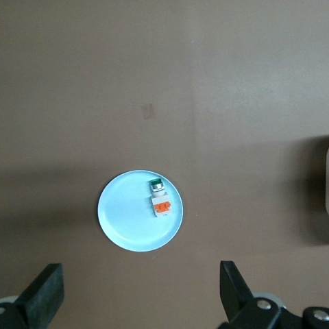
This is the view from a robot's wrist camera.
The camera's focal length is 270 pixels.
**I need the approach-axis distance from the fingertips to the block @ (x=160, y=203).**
39.1 centimetres.

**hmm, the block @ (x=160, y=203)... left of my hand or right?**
Right.

